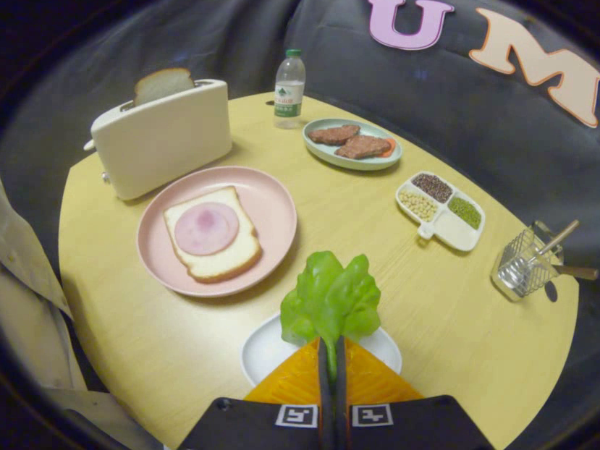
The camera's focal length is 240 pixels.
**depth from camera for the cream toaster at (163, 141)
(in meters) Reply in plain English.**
From where the picture was taken, the cream toaster at (163, 141) is about 0.289 m away.

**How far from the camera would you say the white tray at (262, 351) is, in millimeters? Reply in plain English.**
The camera is separated from the white tray at (262, 351) by 196 mm.

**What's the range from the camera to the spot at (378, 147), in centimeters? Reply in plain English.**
In camera coordinates, the spot at (378, 147) has a depth of 43.6 cm.

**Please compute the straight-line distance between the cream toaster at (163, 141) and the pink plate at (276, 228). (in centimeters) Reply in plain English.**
The cream toaster at (163, 141) and the pink plate at (276, 228) sit about 23.3 cm from each other.

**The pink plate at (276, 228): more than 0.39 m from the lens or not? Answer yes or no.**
No

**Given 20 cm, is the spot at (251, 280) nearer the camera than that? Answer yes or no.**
No

